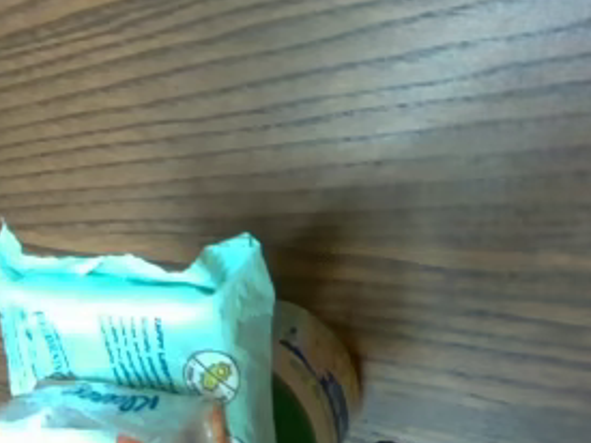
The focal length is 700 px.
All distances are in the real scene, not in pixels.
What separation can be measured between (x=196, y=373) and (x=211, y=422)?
0.036 feet

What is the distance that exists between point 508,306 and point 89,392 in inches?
5.69

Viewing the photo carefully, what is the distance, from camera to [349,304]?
0.26m

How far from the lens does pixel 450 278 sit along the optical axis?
0.24 meters

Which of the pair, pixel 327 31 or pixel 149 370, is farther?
pixel 327 31

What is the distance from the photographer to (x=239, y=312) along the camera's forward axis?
0.15 meters

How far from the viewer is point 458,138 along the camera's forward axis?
236 millimetres

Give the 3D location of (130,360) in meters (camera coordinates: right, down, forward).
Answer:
(-0.038, 0.032, 0.156)

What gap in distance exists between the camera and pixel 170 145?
26.5 cm

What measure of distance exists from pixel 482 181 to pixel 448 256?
0.03m

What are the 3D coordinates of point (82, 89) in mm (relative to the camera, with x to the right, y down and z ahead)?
(-86, -53, 272)

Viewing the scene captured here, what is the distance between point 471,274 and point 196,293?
12.2 centimetres

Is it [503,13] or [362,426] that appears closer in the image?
[503,13]

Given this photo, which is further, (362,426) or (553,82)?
(362,426)

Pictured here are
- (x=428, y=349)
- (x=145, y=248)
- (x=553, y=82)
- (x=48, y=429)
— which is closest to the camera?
(x=48, y=429)

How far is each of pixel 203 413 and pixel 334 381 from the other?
3.63 inches

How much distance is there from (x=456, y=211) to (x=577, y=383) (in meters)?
0.07

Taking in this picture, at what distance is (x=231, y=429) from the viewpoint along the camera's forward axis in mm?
151

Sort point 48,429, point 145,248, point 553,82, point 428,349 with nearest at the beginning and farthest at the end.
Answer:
1. point 48,429
2. point 553,82
3. point 428,349
4. point 145,248

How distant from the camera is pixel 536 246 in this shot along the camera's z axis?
0.773 ft

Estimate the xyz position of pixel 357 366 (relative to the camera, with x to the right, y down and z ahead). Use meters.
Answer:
(0.021, 0.052, 0.259)

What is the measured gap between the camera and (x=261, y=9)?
247 millimetres

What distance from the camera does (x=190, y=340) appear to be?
14.8 centimetres
